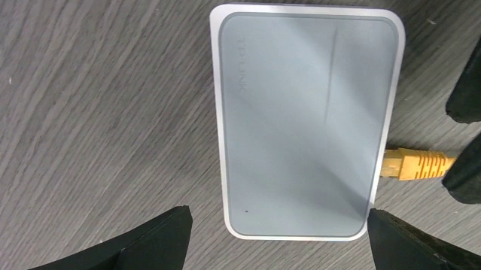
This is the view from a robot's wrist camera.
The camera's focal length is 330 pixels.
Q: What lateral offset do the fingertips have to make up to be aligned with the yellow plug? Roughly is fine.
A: Roughly 6cm to the right for the yellow plug.
